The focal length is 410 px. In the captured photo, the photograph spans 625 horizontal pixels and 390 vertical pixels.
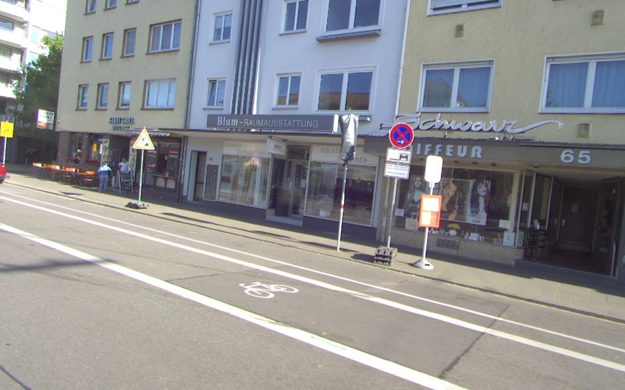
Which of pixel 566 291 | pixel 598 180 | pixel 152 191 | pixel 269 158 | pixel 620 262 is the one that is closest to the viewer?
pixel 566 291

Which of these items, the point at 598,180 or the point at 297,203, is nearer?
the point at 598,180

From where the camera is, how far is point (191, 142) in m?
18.9

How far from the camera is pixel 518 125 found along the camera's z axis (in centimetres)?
1093

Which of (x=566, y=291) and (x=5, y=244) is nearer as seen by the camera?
(x=5, y=244)

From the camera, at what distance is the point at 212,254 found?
8561mm

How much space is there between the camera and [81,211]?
1382 centimetres

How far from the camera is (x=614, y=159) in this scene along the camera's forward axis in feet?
27.7

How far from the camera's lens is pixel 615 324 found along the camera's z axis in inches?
258

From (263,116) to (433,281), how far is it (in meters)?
8.65

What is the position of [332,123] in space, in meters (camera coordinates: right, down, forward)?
(0.63, -2.16, 12.84)

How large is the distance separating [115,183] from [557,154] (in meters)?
19.6

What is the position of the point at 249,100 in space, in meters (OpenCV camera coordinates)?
(-2.49, -3.64, 16.61)

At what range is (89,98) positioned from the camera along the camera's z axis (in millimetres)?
24464

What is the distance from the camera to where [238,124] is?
15.3 meters

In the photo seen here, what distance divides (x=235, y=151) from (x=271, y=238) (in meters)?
6.40

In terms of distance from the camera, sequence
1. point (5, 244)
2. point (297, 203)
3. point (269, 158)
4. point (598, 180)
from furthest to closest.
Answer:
point (297, 203) > point (269, 158) > point (598, 180) > point (5, 244)

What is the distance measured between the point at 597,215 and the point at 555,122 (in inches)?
210

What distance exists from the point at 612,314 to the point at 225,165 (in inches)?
573

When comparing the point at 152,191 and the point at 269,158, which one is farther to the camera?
the point at 152,191

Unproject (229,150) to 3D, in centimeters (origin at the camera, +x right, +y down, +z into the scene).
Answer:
(-344, -179, 1744)

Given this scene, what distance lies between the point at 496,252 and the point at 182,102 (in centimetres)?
1505

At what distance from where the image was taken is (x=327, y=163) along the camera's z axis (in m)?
14.7
